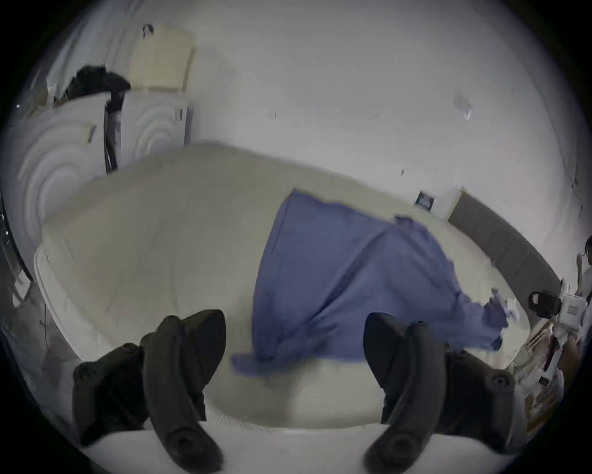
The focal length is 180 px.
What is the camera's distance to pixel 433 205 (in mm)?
1148

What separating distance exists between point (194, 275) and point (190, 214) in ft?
0.55

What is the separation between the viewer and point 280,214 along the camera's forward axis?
409 mm

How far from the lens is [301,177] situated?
0.76 metres

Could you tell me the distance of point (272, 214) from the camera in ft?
1.34

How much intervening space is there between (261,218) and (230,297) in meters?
0.20

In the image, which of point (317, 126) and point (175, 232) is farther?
point (317, 126)

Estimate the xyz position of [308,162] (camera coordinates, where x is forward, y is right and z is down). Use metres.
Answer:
(1.103, 0.081, -0.506)

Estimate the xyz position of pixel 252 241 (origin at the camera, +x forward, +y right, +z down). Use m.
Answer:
(0.312, -0.081, 0.006)

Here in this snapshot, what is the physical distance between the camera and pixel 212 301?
196 mm

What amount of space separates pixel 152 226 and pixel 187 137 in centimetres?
121.8

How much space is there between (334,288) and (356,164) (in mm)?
1049

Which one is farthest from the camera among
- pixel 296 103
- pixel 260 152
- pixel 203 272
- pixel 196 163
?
pixel 260 152

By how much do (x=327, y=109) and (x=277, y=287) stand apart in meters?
1.12

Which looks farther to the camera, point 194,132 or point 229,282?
point 194,132

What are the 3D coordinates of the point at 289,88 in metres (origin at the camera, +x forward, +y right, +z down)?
(0.838, -0.044, -0.941)

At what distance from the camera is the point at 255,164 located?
2.568 ft

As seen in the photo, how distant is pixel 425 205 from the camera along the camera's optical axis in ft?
3.81

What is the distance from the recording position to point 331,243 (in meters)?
0.36

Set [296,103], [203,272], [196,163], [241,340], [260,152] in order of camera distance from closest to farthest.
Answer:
[241,340], [203,272], [196,163], [296,103], [260,152]

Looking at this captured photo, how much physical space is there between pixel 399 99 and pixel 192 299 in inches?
55.53

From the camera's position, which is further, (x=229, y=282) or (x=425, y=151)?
(x=425, y=151)

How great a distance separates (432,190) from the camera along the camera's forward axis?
1088 mm
